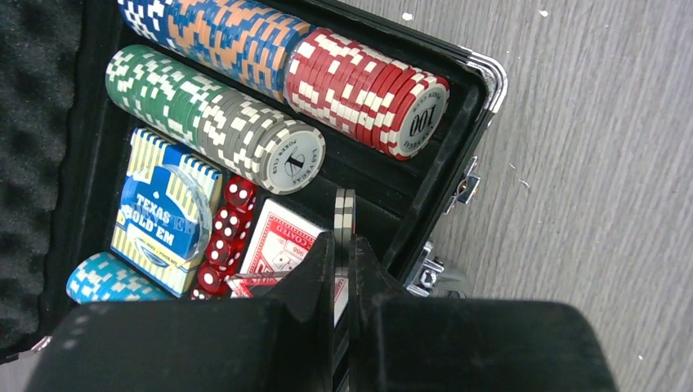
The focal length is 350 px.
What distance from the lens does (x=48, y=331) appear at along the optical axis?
26.1 cm

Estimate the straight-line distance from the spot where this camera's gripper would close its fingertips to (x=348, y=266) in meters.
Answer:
0.05

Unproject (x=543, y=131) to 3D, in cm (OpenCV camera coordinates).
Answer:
(9.4, -3.1, 16.7)

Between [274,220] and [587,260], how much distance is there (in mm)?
160

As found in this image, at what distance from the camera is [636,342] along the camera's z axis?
169 millimetres

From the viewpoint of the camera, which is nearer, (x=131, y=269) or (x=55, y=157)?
(x=55, y=157)

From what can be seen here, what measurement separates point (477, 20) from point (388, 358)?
179 mm

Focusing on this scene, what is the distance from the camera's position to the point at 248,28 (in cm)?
15.8

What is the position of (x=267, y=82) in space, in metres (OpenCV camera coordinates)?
(-0.036, -0.053, 0.162)

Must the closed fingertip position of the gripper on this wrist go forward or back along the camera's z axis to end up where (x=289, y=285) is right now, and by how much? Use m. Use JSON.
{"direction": "back", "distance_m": 0.062}

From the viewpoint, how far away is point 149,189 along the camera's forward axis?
0.21 meters

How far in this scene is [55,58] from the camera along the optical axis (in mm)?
193

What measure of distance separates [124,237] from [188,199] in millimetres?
70

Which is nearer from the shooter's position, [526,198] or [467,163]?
[467,163]

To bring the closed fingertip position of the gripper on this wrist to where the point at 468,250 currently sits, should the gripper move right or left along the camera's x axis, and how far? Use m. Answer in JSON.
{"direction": "right", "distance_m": 0.069}

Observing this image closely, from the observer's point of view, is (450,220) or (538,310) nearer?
(538,310)

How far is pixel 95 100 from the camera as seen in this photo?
206mm

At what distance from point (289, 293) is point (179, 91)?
142 mm

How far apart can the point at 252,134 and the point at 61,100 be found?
5.17 inches

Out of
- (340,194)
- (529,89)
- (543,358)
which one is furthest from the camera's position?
(529,89)

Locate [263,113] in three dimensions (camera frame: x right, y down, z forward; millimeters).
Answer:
(-41, -41, 174)

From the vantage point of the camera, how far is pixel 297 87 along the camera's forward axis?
15.5 cm

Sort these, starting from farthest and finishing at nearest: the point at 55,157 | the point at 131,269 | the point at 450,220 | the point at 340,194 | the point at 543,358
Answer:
the point at 131,269 > the point at 55,157 > the point at 450,220 > the point at 340,194 > the point at 543,358

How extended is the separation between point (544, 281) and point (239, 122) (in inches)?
6.76

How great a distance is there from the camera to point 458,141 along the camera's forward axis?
0.484 feet

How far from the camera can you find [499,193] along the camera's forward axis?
0.586 ft

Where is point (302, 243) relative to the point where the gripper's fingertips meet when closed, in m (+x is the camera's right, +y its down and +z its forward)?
(-0.020, 0.007, 0.042)
